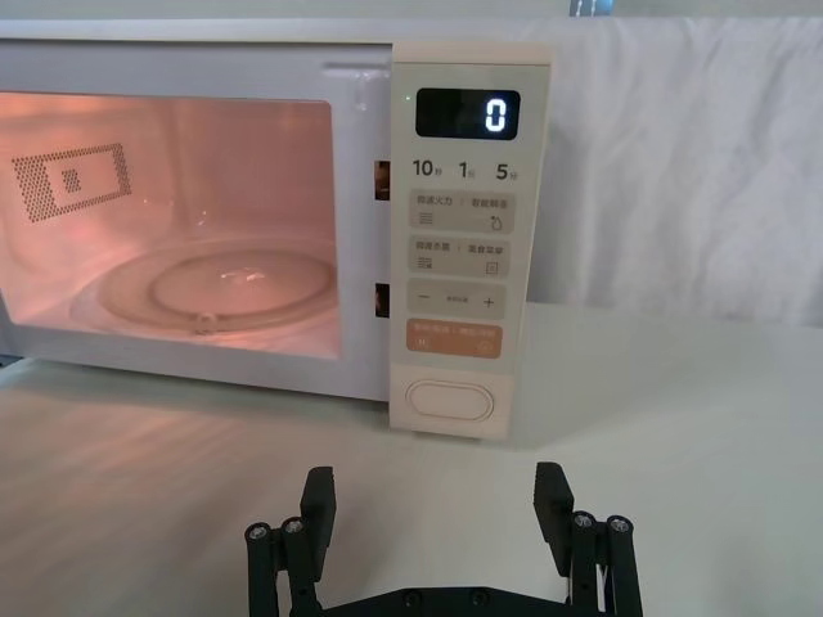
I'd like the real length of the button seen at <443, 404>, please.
Roughly 57 millimetres.
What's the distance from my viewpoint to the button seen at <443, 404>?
Roughly 333 millimetres.
